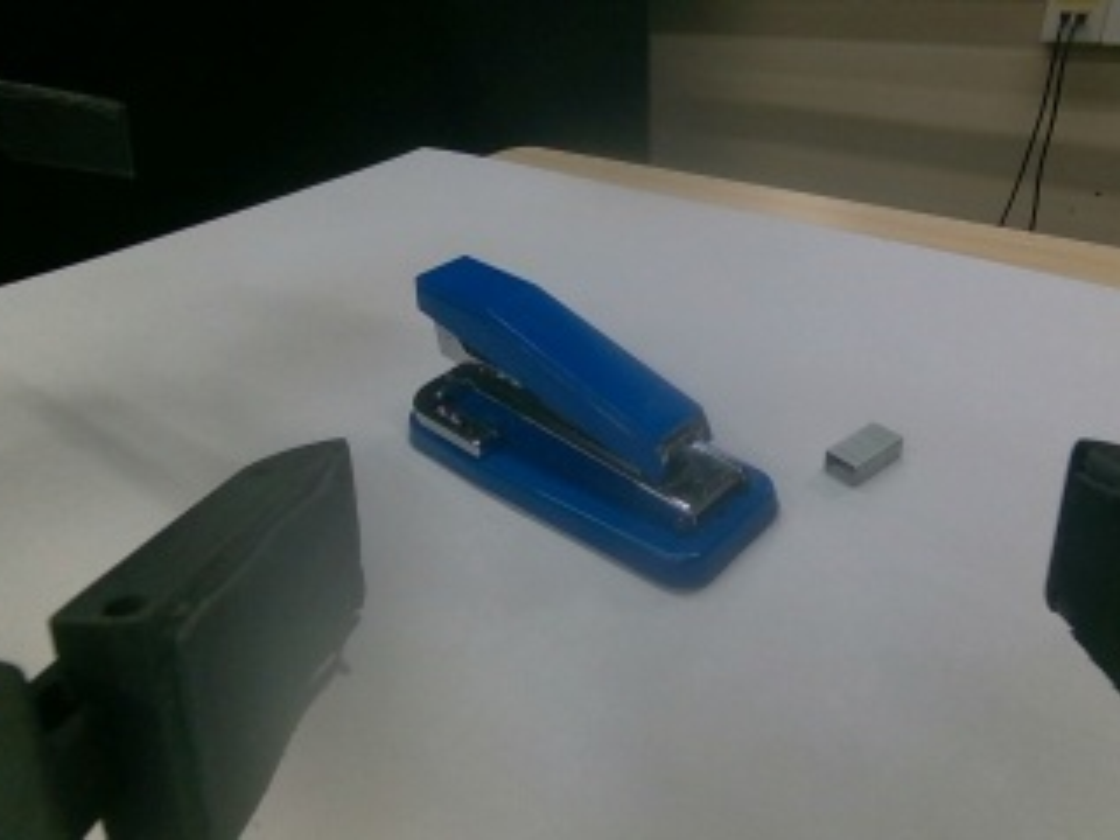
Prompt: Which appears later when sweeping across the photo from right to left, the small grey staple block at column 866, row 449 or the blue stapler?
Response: the blue stapler

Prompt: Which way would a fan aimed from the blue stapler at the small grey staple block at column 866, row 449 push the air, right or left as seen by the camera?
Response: right

